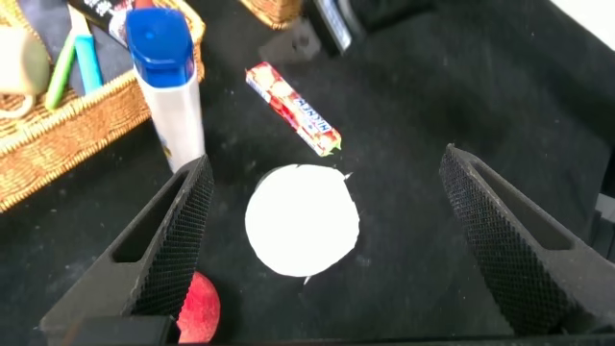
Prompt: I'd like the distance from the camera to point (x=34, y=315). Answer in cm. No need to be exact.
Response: 23 cm

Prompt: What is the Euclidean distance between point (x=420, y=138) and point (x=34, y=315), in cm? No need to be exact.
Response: 41 cm

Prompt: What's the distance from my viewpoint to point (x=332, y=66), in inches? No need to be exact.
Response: 16 in

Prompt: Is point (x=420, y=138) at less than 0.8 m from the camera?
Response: yes

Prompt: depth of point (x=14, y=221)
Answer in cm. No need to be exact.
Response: 26 cm

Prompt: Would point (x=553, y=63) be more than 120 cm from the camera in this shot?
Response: no

